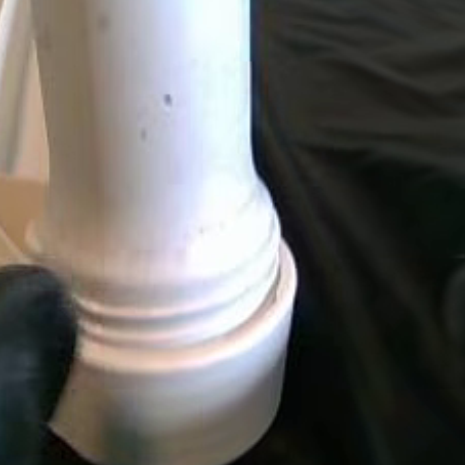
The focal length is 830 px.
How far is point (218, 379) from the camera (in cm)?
15.4
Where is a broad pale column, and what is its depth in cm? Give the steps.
Pixel: (158, 226)
Edges: (46, 109), (248, 91)
Size in pixels = √((248 − 46)² + (109 − 91)²) = 203 px
Actual size ≈ 3.3 cm
Depth = focal length × actual size / size in pixels = 830 × 3.3 / 203 = 13.5 cm
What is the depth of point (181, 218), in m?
0.143
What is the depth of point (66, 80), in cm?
13.0
